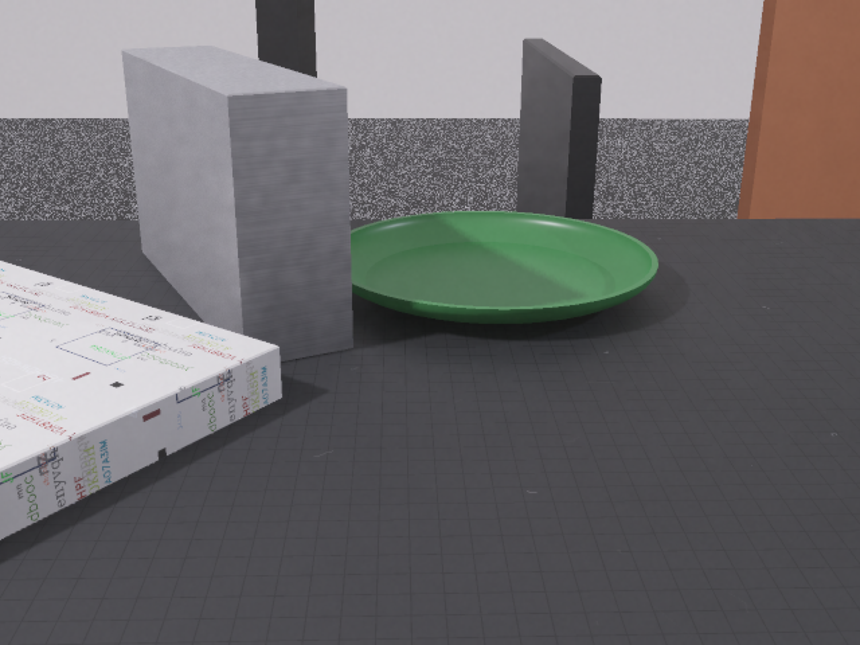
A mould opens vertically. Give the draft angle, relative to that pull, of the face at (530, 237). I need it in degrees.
66
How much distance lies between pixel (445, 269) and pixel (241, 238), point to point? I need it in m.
0.19
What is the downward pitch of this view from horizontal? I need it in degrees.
21
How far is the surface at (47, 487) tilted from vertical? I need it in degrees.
0
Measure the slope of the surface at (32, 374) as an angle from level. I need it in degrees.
0
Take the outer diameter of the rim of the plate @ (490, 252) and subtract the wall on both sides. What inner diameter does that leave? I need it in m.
0.19
